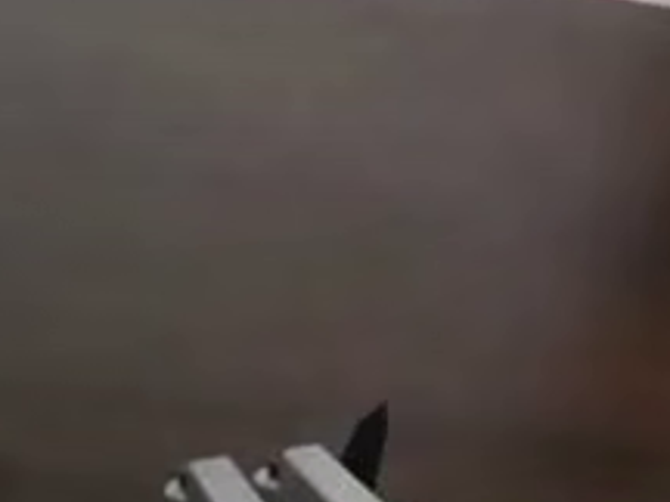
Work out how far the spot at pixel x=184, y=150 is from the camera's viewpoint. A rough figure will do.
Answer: Close to 44 centimetres.
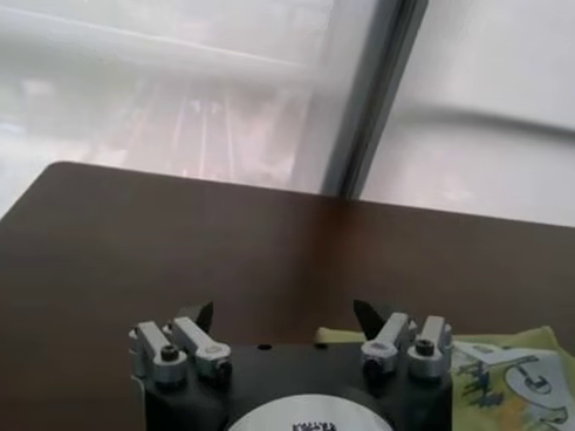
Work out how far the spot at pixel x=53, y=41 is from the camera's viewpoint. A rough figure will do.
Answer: Close to 63 centimetres.
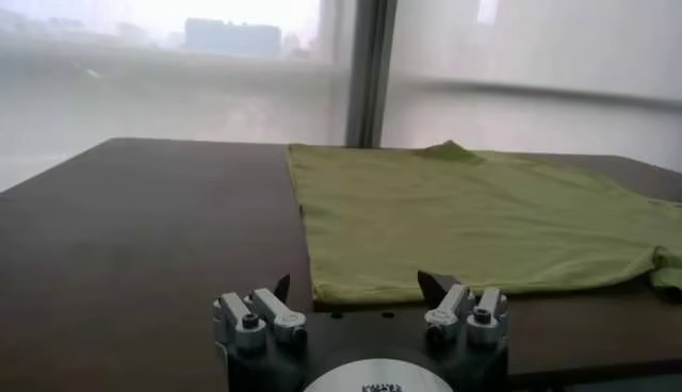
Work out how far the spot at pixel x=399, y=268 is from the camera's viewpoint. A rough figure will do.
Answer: Close to 33 centimetres.
